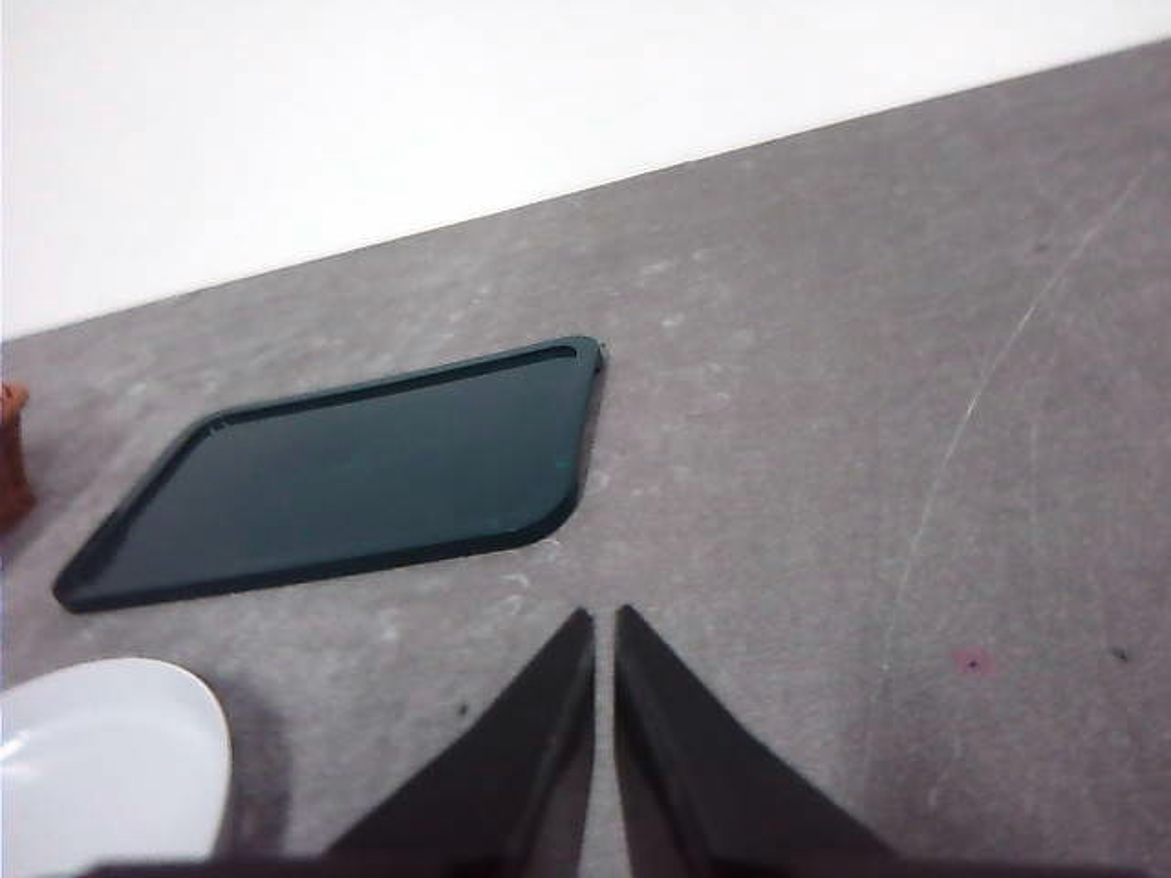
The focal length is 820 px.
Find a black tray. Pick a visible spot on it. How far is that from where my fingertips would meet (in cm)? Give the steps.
Where the fingertips would meet: pixel (606, 634), depth ≈ 12.3 cm
Black tray: pixel (348, 476), depth ≈ 41.7 cm
Ahead = object depth − fingertip depth = 41.7 − 12.3 = 29.4 cm
Right of the fingertips ≈ -12.8 cm
Down from the fingertips ≈ -0.9 cm
Total distance = √(ahead² + right² + down²) = √(29.4² + (-12.8)² + (-0.9)²) = 32.1 cm
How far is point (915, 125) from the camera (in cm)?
60.1
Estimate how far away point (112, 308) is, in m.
0.808
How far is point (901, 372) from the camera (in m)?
0.361
